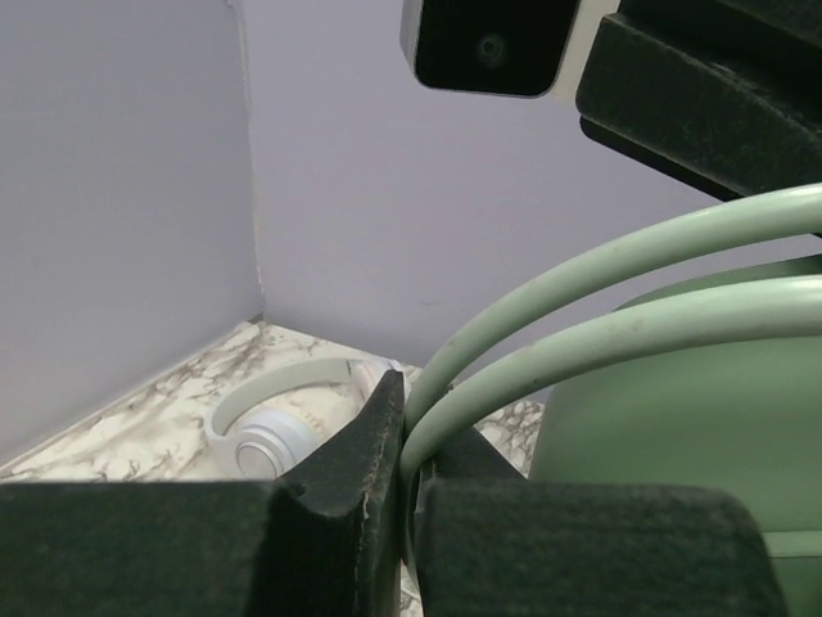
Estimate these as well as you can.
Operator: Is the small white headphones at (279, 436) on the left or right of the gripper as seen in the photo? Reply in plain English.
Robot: Relative to the gripper, the small white headphones at (279, 436) is on the left.
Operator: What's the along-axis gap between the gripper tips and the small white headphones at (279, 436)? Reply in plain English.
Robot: The approach depth from the fingertips to the small white headphones at (279, 436) is about 14.0 centimeters.
